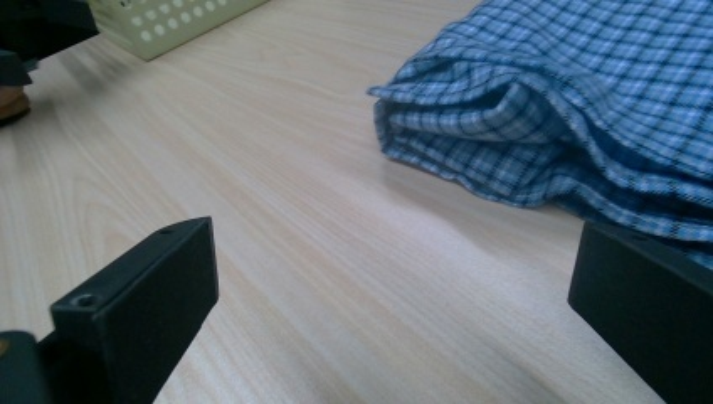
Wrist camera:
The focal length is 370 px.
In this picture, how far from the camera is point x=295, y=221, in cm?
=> 17 cm.
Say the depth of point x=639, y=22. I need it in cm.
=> 18 cm.
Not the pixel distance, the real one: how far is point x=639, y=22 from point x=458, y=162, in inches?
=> 5 in.
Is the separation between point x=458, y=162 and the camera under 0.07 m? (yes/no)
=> No.
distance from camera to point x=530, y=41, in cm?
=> 17 cm.
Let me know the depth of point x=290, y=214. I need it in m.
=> 0.18 m.
